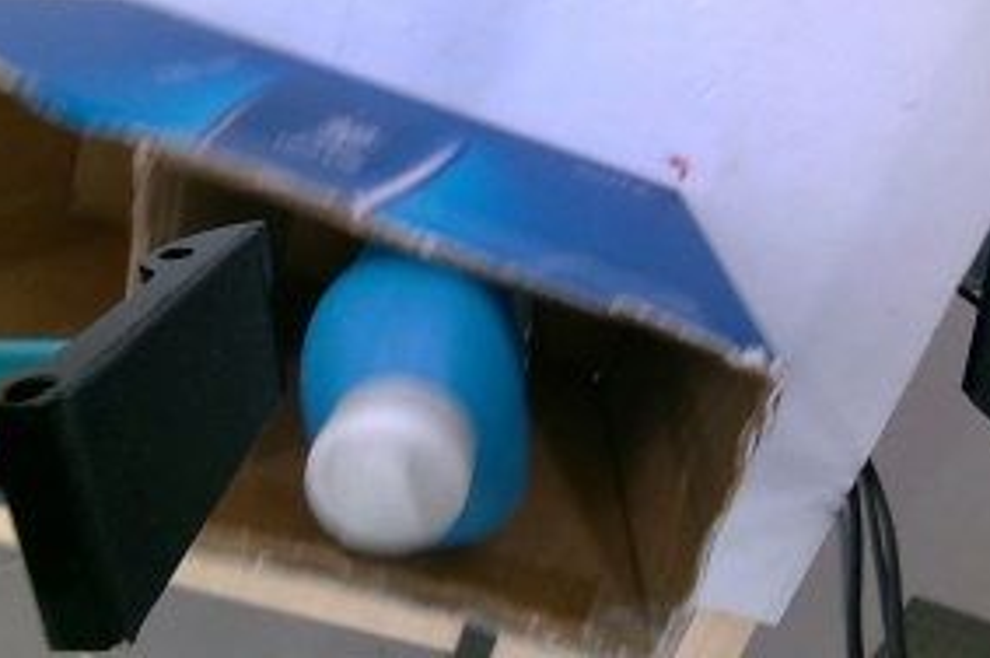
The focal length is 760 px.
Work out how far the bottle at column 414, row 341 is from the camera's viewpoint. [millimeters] ~166 mm
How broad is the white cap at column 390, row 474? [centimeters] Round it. ~3 cm
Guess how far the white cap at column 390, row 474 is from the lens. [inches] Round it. ~6 in
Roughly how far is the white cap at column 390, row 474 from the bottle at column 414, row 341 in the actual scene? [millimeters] ~29 mm
